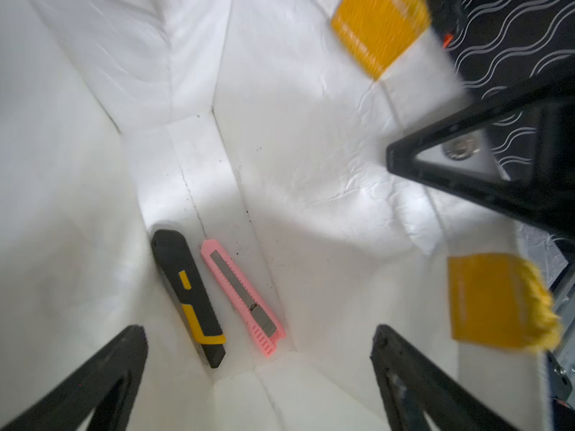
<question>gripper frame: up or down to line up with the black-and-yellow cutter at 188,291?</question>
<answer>down</answer>
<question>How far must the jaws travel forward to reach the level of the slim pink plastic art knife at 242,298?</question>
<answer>14.5 cm</answer>
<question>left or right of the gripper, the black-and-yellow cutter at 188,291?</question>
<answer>left</answer>
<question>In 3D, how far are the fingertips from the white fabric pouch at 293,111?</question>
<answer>15.7 cm</answer>
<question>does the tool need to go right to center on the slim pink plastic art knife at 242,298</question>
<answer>no</answer>
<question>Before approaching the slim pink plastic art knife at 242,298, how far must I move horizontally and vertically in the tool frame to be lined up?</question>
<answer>2.1 cm to the left, then 13.1 cm down</answer>
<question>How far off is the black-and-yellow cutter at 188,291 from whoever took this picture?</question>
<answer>26.2 cm</answer>
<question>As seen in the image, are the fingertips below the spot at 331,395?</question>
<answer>no</answer>
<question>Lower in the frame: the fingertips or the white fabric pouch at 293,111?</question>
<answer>the fingertips</answer>
